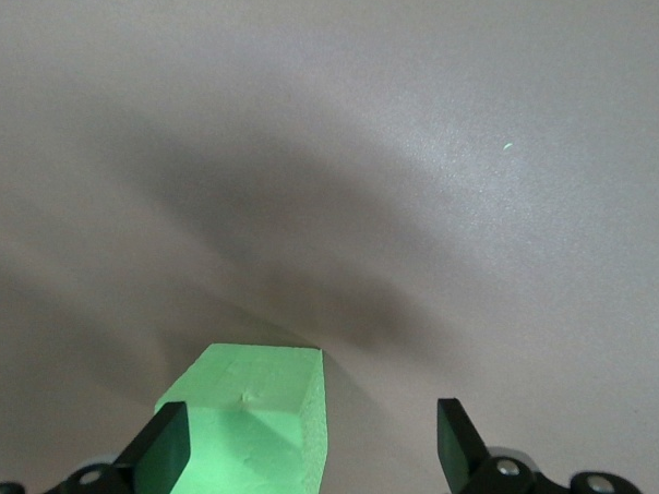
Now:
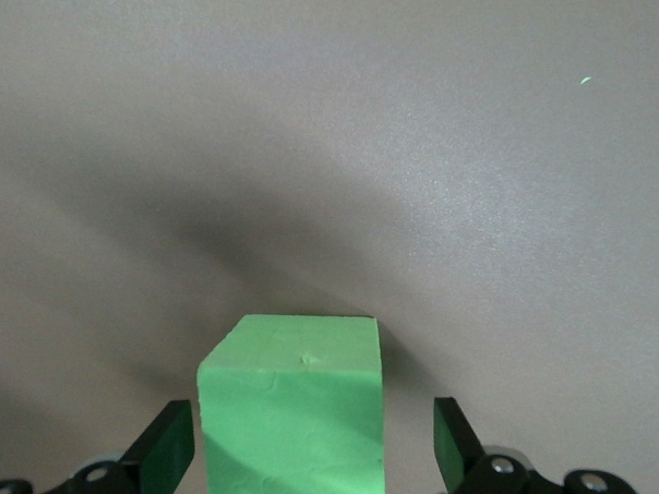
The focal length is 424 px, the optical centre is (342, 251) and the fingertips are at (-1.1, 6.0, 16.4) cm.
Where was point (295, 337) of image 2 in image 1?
[244, 371]
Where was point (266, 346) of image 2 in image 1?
[217, 380]
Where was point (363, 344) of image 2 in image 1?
[299, 380]
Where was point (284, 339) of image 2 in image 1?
[234, 373]
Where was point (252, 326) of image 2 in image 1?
[213, 357]
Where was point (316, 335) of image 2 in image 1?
[263, 369]
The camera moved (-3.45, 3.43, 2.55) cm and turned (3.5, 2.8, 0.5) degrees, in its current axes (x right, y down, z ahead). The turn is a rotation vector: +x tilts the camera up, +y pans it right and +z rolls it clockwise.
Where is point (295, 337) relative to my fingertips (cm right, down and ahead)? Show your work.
In image 1: (244, 371)
Lens distortion: small
Without the rotation = (244, 371) rotated by (-3.5, -2.8, -0.5) degrees = (221, 402)
Disparity in x = 221 - 295 = -74 px
Pixels from centre = 221 - 342 = -121 px
Depth = (focal length × move right - pixels from centre × move ahead) / disparity = (424 × (-3.45) - (-121) × 2.55) / (-74) = (-1462.8 - (-308.55)) / (-74) = -1154.25 / (-74) = 15.6 cm
Right of the camera = (x - centre x) × depth / focal length = (295 - 342) × 15.6 / 424 = -1.7 cm
Down from the camera = (y - centre y) × depth / focal length = (337 - 251) × 15.6 / 424 = 3.2 cm
From the fingertips = (right, down, depth) - fingertips = (-1.7, 3.2, 15.6) - (-1.1, 6.0, 16.4) = (-0.6, -2.8, -0.8) cm
Would closing now pinch that exact spot? no
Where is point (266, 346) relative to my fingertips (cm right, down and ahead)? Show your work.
In image 1: (217, 380)
Lens distortion: small
Without the rotation = (217, 380) rotated by (-3.5, -2.8, -0.5) degrees = (192, 412)
Disparity in x = 192 - 266 = -74 px
Pixels from centre = 192 - 342 = -150 px
Depth = (focal length × move right - pixels from centre × move ahead) / disparity = (424 × (-3.45) - (-150) × 2.55) / (-74) = (-1462.8 - (-382.5)) / (-74) = -1080.3 / (-74) = 14.6 cm
Right of the camera = (x - centre x) × depth / focal length = (266 - 342) × 14.6 / 424 = -2.6 cm
Down from the camera = (y - centre y) × depth / focal length = (346 - 251) × 14.6 / 424 = 3.3 cm
From the fingertips = (right, down, depth) - fingertips = (-2.6, 3.3, 14.6) - (-1.1, 6.0, 16.4) = (-1.5, -2.7, -1.8) cm
Would closing now pinch that exact spot? no
